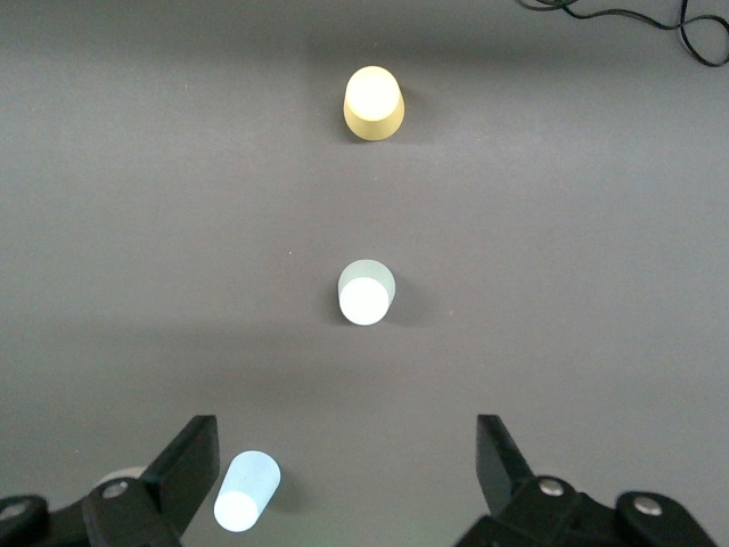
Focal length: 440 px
* **measured depth of the spot at (469, 140):** 0.557 m
* **dist the spot at (197, 241) to the spot at (525, 68):** 0.473 m
* **the spot at (145, 285) depth:** 0.598 m
* **depth at the spot at (525, 381):** 0.606 m
* **depth to the spot at (197, 241):** 0.586 m
